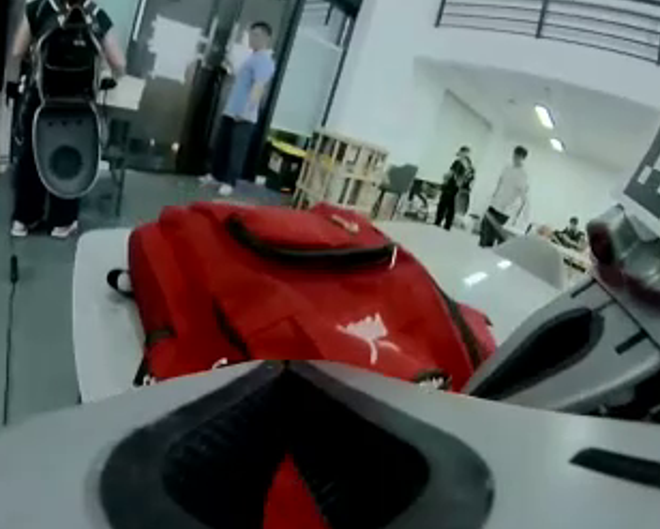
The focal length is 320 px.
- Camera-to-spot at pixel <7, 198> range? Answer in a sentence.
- Looking through the camera, the spot at pixel <7, 198> is about 1.45 metres away.
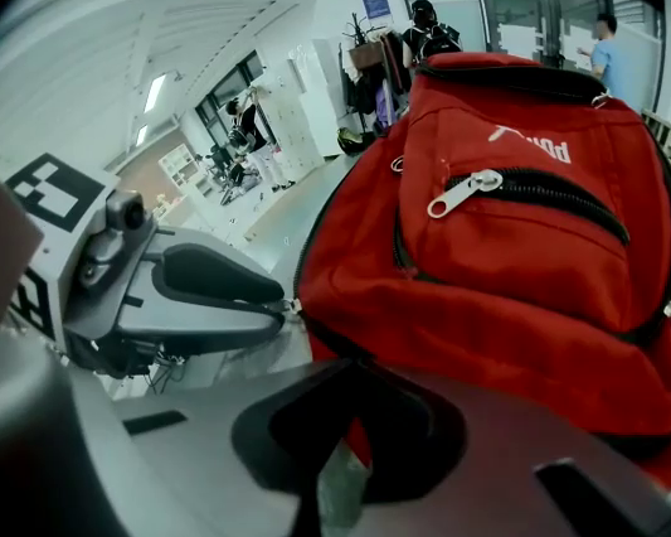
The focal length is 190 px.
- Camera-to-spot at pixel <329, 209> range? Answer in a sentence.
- Looking through the camera, the spot at pixel <329, 209> is about 0.17 metres away.
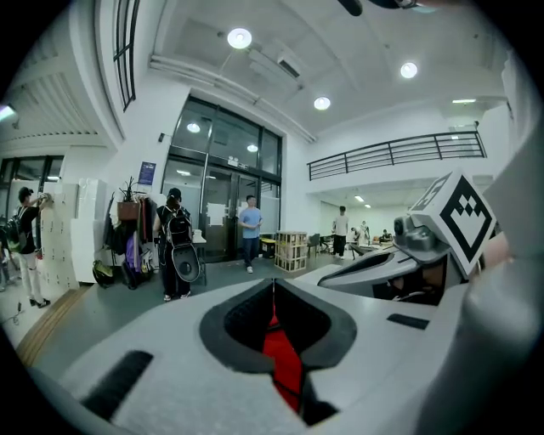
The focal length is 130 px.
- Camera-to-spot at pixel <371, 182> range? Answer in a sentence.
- Looking through the camera, the spot at pixel <371, 182> is about 3.30 metres away.
